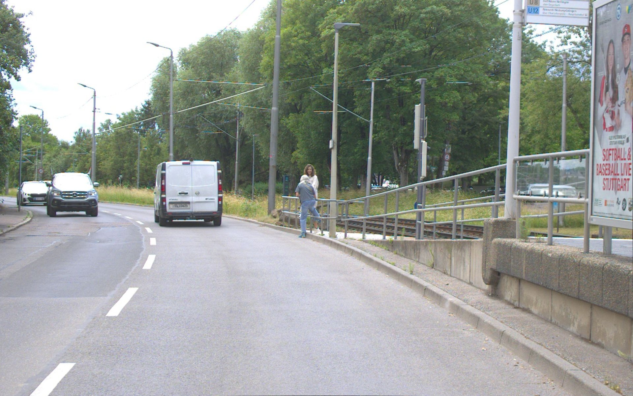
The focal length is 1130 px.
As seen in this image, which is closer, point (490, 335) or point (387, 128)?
point (490, 335)

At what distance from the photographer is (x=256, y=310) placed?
12787 millimetres

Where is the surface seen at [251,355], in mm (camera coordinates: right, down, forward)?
(-539, 1376, 9687)

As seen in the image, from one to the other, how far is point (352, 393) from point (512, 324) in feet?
10.1

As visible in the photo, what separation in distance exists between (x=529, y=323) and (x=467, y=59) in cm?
6318

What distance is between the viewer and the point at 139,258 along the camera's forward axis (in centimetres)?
2048

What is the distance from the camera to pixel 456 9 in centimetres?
6934

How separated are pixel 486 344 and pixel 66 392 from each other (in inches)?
162

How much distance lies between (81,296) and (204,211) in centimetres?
1825

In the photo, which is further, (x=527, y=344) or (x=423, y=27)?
(x=423, y=27)

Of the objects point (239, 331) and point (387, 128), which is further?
point (387, 128)

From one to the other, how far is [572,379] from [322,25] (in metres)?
71.1

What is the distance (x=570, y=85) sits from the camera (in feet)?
160

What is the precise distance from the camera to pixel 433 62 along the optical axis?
6792 cm

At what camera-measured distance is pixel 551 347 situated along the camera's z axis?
936 centimetres

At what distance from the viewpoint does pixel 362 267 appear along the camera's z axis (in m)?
19.1

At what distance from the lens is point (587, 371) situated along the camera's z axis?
27.2 feet

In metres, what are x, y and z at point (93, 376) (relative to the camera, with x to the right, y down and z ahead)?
(-1.68, 1.38, 8.61)

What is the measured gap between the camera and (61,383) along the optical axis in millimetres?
8343

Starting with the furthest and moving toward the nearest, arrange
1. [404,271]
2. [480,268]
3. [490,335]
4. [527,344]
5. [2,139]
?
[2,139] > [404,271] > [480,268] > [490,335] > [527,344]

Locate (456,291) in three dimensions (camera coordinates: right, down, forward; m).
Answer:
(1.74, 1.18, 13.83)

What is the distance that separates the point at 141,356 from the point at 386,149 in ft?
225

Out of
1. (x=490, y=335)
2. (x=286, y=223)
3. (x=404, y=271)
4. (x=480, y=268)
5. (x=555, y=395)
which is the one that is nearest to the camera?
(x=555, y=395)
